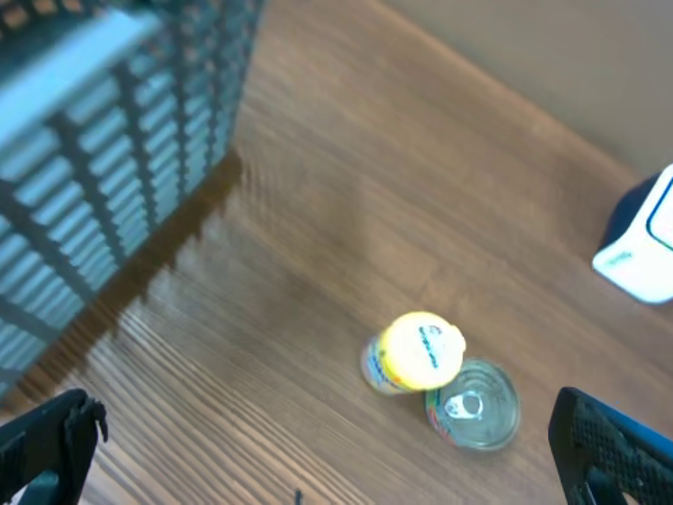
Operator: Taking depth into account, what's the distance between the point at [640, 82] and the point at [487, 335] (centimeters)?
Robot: Just about 35 centimeters.
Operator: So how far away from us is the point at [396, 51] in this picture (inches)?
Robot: 23 inches from the camera.
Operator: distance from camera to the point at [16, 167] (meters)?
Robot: About 0.17 meters from the camera.
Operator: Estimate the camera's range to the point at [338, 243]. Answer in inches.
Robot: Approximately 18 inches.
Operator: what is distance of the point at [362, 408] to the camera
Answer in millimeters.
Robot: That's 402 millimeters.
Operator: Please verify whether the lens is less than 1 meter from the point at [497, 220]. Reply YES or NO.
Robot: YES
